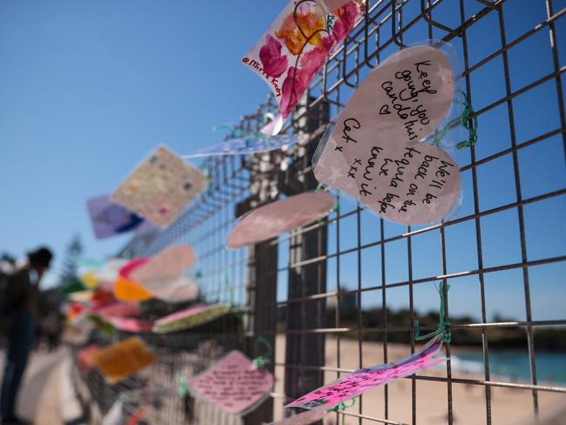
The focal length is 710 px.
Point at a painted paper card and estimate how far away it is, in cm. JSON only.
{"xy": [394, 139], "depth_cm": 67.8}
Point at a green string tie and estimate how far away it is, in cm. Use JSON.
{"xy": [441, 320], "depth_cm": 69.3}
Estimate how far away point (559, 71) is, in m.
0.616
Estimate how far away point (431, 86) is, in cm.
66.6
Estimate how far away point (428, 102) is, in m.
0.669
